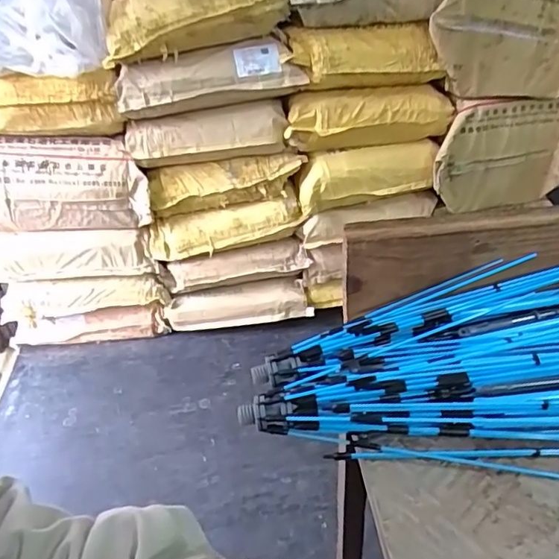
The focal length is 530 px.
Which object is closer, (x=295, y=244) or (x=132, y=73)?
(x=132, y=73)

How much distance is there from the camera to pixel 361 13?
1179mm

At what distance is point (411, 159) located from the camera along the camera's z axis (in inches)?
53.35

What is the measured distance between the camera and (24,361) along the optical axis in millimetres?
1485

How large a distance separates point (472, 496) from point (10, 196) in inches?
49.16

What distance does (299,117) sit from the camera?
4.174 ft

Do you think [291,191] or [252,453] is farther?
[291,191]

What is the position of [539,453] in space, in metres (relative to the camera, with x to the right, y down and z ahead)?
(0.180, 0.120, 0.353)

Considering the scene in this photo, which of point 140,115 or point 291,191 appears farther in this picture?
point 291,191

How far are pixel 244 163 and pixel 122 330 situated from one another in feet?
1.912

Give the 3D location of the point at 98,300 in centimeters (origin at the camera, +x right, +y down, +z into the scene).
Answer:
(-47.9, 5.7, 144.3)

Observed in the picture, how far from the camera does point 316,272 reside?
1.493m

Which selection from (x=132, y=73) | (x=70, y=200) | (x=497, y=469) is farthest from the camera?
(x=70, y=200)

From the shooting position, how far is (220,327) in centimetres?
153.1

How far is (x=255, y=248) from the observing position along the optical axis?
1.435 m

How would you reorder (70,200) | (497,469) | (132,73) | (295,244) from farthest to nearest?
(295,244) > (70,200) > (132,73) > (497,469)

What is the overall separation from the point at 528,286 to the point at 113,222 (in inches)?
44.87

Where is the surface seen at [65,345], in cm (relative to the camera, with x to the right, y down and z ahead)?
(-58.9, 18.2, 150.6)

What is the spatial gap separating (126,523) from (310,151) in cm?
115.1

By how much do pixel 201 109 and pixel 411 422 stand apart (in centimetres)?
106.0

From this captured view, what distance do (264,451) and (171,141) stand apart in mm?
760

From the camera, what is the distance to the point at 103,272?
140.3 centimetres

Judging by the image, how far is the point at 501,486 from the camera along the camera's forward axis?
33.9 cm
